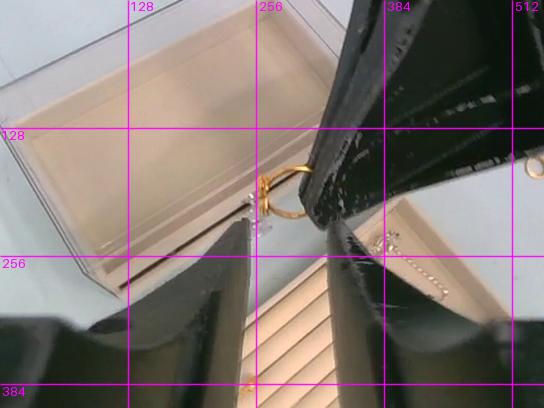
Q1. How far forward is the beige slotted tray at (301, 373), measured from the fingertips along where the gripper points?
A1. 3.2 centimeters in the pointing direction.

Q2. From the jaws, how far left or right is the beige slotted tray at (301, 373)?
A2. That's 0.8 centimeters to the right.

